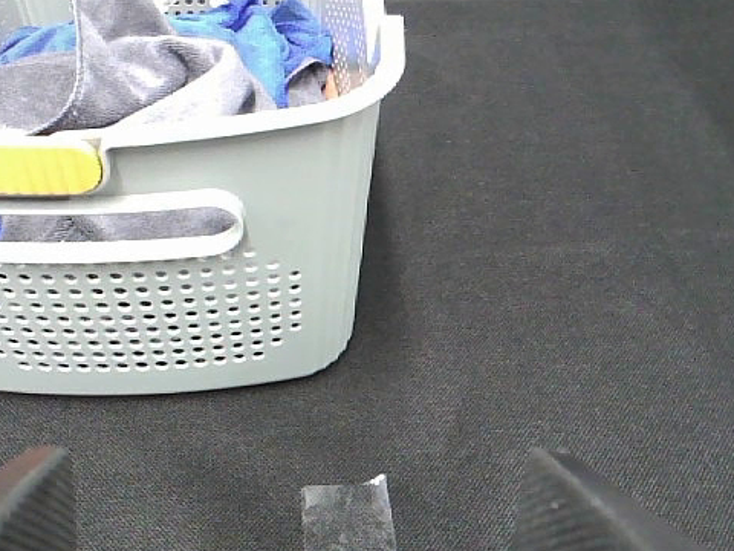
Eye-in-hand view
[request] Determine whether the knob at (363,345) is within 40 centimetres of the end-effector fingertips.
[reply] not in the image
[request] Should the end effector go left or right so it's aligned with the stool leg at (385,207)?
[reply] no stool leg visible
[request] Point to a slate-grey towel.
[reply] (124,72)
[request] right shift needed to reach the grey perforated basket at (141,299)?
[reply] no
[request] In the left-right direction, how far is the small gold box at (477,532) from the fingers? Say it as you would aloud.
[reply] not visible
